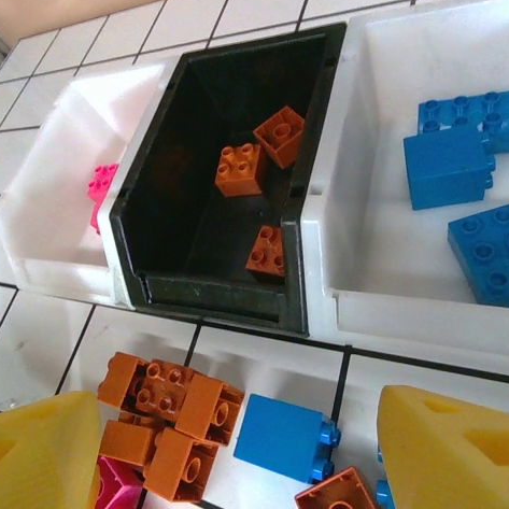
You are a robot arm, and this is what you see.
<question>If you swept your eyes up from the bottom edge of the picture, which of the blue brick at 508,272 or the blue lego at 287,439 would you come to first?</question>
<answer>The blue lego.</answer>
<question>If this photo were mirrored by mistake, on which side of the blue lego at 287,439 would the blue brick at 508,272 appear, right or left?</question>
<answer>Left.</answer>
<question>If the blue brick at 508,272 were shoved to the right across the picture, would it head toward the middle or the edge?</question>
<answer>The edge.</answer>
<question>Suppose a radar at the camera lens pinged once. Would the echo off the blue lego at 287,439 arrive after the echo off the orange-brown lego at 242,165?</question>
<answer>No.</answer>
